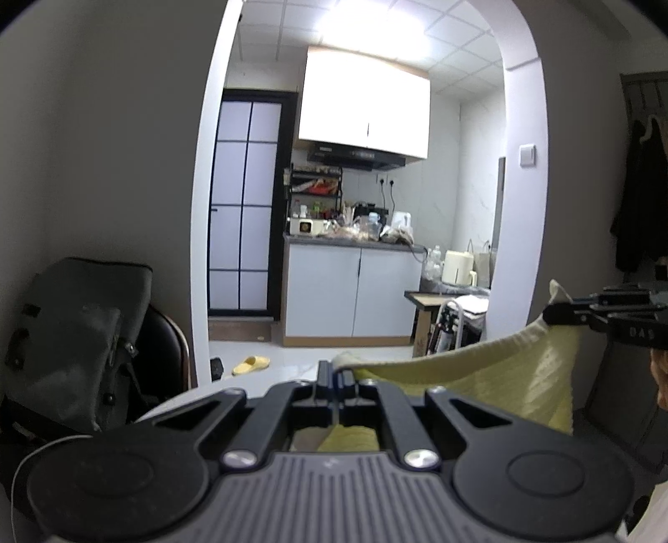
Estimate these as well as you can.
hey which is further back, the spot at 484,98 or the spot at 145,276
Tell me briefly.

It's the spot at 484,98.

the depth at the spot at 320,210? Tell me briefly.

I'd estimate 2.34 meters.

depth from camera for the spot at 263,251
Tell me briefly.

Somewhere near 2.51 meters.

